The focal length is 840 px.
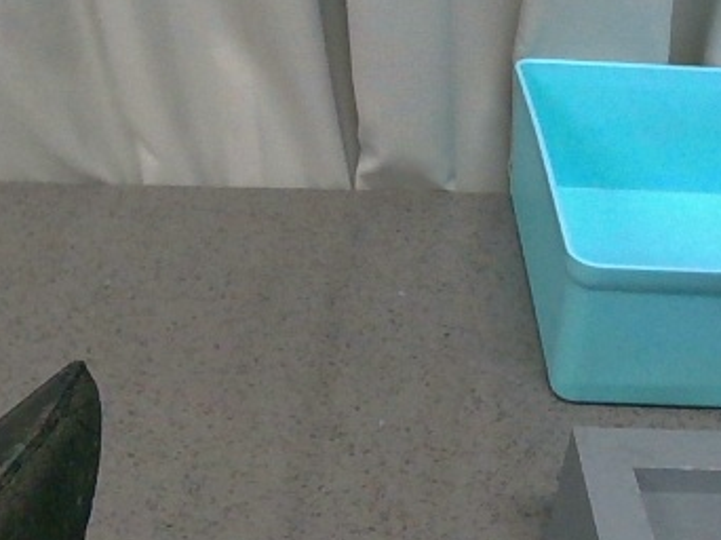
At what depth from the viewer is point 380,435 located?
17.49 inches

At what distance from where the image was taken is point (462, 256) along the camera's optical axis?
573 millimetres

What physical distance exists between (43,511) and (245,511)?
1.095ft

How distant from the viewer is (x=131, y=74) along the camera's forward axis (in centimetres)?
58.5

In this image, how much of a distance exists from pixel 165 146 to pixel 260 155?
7.0cm

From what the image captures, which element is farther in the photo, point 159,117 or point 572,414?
point 159,117

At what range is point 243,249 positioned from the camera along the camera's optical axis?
57.4 cm

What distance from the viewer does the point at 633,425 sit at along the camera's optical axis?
453 mm

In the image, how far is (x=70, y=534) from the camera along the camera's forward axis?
90mm

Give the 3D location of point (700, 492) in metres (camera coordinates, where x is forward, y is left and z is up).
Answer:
(0.336, -0.135, -0.088)

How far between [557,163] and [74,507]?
0.576 m

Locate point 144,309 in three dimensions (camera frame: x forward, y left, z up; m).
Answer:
(0.522, 0.133, -0.024)

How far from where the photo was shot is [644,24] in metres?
0.572

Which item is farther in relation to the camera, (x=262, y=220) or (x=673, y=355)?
(x=262, y=220)

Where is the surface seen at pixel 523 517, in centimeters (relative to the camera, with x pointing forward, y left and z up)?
(40.6, -7.8, -11.8)

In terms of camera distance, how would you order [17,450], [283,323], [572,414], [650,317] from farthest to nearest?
[283,323], [572,414], [650,317], [17,450]

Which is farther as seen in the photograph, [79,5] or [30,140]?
[30,140]

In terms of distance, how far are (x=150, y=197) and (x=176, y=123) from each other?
59 mm

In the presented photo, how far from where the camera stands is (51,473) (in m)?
0.085

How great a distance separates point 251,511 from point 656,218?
372 millimetres

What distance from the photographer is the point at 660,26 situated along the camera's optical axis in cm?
57.4

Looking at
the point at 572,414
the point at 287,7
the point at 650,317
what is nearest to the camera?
the point at 650,317

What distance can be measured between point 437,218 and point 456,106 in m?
0.083
